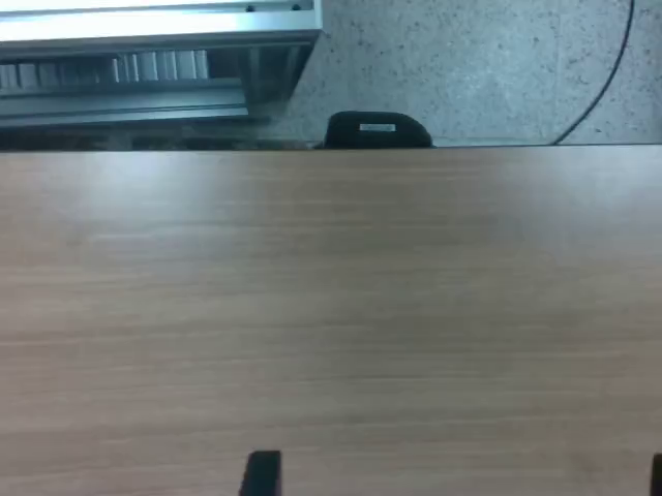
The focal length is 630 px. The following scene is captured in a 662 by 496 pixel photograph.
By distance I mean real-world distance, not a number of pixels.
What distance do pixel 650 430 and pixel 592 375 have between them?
0.242 feet

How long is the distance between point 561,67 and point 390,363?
909mm

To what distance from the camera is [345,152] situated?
48.5 cm

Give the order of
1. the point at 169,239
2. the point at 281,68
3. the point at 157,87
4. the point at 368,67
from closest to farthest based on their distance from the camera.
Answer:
the point at 169,239 < the point at 281,68 < the point at 157,87 < the point at 368,67

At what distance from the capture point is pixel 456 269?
50.6 cm

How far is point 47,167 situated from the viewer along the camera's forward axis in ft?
1.514

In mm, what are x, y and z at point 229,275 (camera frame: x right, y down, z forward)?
(-78, 20, 487)

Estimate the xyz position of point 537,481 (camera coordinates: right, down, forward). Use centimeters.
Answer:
(17.4, 19.4, 53.6)

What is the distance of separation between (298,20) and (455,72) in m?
0.837

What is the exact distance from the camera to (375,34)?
1157 mm

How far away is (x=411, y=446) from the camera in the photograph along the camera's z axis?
52.0 centimetres

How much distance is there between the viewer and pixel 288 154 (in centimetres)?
48.0

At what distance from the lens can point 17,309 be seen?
1.550 ft

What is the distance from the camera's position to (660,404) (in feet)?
1.772

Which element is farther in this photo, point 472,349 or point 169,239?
point 472,349

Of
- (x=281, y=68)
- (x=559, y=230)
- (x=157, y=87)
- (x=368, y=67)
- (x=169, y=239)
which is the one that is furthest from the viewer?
(x=368, y=67)

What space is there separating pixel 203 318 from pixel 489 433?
253 mm

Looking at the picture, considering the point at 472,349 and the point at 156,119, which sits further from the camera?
the point at 156,119

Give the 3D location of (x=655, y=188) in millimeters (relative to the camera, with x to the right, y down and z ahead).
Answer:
(263, -50, 517)

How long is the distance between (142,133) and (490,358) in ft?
2.670

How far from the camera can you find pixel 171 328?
1.597ft

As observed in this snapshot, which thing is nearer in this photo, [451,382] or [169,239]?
[169,239]

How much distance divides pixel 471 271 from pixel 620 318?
0.438 feet
